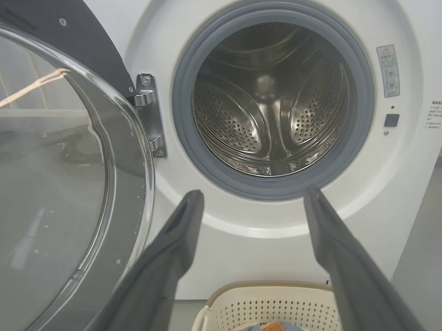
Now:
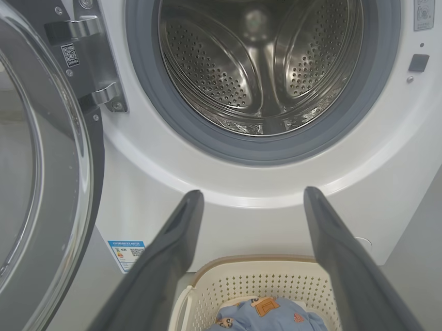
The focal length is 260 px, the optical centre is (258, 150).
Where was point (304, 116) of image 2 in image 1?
[307, 160]
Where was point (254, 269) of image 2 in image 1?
[263, 294]
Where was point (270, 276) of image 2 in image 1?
[277, 302]
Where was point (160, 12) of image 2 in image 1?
[197, 86]
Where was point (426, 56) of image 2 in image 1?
[397, 115]
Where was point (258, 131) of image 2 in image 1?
[267, 172]
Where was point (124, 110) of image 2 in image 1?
[164, 156]
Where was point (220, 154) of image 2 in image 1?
[236, 191]
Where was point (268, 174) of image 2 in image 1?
[275, 208]
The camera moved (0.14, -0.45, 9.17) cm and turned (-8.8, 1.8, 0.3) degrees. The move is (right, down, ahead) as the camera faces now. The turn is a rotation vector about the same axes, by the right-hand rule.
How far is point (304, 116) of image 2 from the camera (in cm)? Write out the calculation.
Same point in image 1: (307, 160)
Lens distortion: small
Corrected for the turn = (307, 160) rotated by (8.8, -1.8, -0.3) degrees = (299, 120)
Parallax in x = 299 − 304 = -5 px, too small to triangulate
Depth ≈ 39.6 cm
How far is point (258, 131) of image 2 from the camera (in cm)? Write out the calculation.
Same point in image 1: (267, 172)
Lens distortion: small
Corrected for the turn = (267, 172) rotated by (8.8, -1.8, -0.3) degrees = (259, 132)
Parallax in x = 259 − 258 = 1 px, too small to triangulate
Depth ≈ 40.5 cm
